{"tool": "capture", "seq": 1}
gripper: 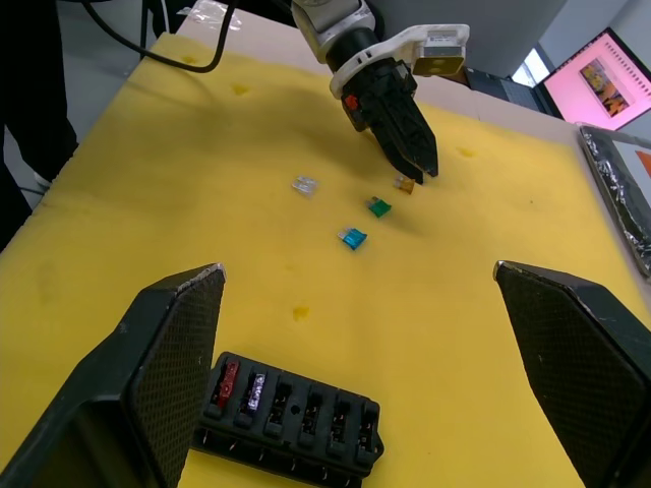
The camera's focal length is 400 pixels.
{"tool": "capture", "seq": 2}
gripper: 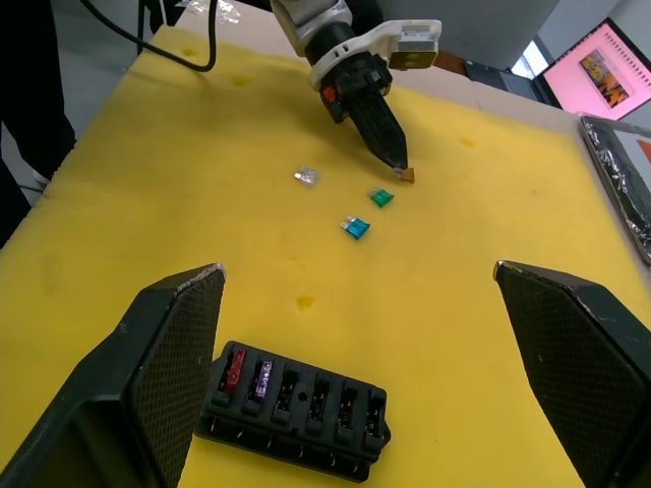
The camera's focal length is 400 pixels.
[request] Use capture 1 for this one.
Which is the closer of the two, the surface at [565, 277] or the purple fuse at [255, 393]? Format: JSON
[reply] {"answer": "surface at [565, 277]"}
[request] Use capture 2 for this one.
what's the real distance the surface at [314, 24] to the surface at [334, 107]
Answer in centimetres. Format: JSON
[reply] {"answer_cm": 7.5}
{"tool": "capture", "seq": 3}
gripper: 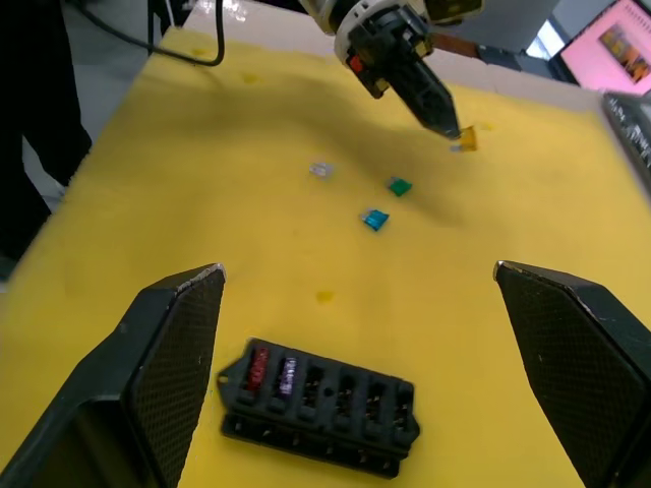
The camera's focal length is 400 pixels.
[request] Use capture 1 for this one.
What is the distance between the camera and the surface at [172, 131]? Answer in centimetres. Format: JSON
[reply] {"answer_cm": 32.6}
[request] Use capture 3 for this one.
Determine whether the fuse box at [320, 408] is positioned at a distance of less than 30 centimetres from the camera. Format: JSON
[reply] {"answer": true}
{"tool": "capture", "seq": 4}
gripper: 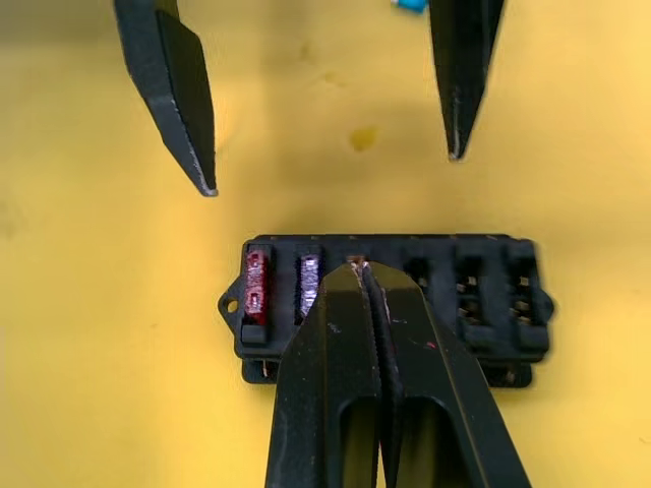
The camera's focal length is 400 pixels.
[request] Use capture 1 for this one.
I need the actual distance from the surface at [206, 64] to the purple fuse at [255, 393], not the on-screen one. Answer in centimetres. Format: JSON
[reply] {"answer_cm": 33.7}
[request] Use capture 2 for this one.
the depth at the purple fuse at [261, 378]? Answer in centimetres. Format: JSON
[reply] {"answer_cm": 19.2}
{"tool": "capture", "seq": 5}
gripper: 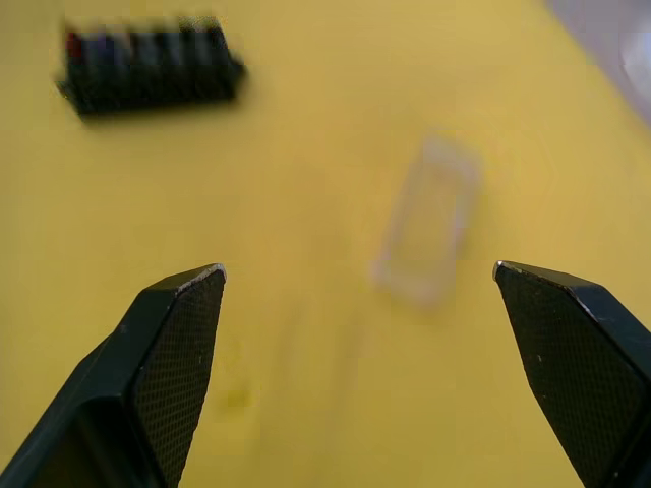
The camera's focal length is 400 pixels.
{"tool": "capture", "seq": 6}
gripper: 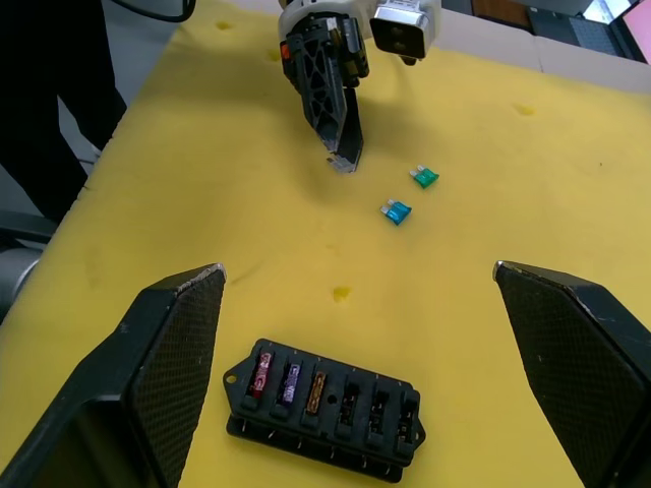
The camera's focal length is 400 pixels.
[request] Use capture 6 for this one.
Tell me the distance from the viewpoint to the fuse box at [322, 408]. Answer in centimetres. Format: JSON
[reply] {"answer_cm": 18.9}
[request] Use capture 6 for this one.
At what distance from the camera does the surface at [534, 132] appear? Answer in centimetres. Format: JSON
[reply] {"answer_cm": 36.7}
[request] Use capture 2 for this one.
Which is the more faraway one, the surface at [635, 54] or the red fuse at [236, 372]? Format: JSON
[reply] {"answer": "surface at [635, 54]"}
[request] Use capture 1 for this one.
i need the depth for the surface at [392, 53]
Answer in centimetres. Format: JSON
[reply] {"answer_cm": 33.2}
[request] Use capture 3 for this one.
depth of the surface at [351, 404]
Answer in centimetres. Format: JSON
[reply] {"answer_cm": 18.9}
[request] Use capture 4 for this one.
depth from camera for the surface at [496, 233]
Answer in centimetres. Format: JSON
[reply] {"answer_cm": 14.1}
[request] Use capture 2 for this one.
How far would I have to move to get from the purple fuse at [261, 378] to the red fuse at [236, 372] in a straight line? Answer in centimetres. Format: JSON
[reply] {"answer_cm": 1.4}
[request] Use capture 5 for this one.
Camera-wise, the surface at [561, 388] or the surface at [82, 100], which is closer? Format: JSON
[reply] {"answer": "surface at [561, 388]"}
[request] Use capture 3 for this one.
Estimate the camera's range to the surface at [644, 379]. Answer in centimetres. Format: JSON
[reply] {"answer_cm": 5.7}
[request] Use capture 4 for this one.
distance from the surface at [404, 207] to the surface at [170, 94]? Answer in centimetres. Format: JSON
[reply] {"answer_cm": 8.6}
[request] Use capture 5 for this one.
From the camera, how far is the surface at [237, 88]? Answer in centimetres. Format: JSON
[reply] {"answer_cm": 23.3}
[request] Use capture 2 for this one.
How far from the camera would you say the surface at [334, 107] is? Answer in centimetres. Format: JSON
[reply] {"answer_cm": 35.6}
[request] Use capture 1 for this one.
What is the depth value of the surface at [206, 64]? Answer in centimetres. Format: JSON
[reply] {"answer_cm": 39.5}
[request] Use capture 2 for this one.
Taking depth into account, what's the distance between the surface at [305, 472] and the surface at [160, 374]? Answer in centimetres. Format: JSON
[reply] {"answer_cm": 16.4}
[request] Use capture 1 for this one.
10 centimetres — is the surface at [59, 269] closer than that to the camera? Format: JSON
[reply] {"answer": false}
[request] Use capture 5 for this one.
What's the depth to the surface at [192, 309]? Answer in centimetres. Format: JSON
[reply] {"answer_cm": 8.0}
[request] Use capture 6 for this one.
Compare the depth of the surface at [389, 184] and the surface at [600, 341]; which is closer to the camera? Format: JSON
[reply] {"answer": "surface at [600, 341]"}
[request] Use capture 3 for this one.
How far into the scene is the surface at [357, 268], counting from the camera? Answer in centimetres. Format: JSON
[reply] {"answer_cm": 26.8}
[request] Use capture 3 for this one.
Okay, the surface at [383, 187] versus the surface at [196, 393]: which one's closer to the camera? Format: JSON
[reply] {"answer": "surface at [196, 393]"}
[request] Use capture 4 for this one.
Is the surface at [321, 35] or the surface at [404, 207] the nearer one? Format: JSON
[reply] {"answer": "surface at [404, 207]"}
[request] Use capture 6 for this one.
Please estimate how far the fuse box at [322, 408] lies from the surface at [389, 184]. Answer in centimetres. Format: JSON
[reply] {"answer_cm": 17.5}
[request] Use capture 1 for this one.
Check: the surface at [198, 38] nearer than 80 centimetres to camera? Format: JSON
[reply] {"answer": true}
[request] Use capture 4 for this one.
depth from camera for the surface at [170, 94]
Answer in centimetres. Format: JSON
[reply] {"answer_cm": 10.3}
